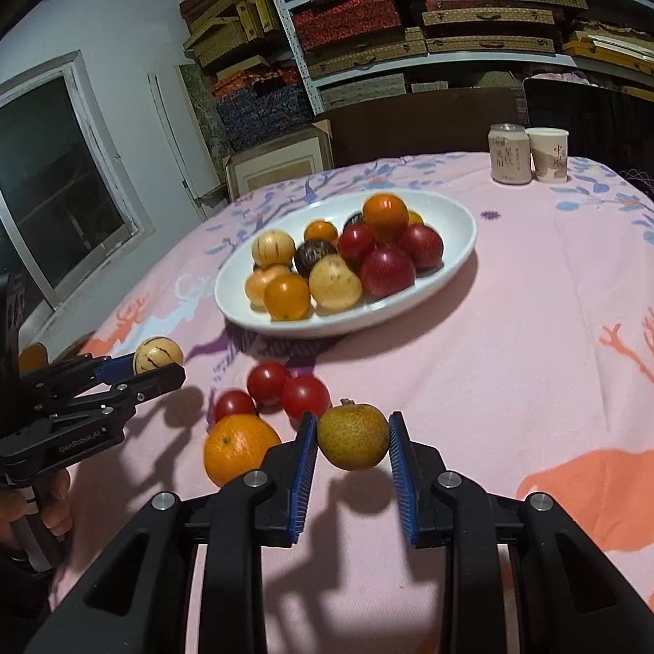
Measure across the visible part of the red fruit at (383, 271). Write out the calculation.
True size ≈ 3.9 cm
Edge pixels: (361, 281), (411, 260)
Size in the image = √((411 − 361)² + (281 − 260)²) = 54 px
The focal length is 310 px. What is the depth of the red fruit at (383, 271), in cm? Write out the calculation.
Depth = focal length × true size ÷ size in the image = 310 × 3.9 ÷ 54 = 22.4 cm
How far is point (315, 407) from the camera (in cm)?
17.5
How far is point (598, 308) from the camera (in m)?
0.179
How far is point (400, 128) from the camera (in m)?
1.084
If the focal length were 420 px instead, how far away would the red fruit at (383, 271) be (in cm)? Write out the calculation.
Depth = focal length × true size ÷ size in the image = 420 × 3.9 ÷ 54 = 30.3 cm
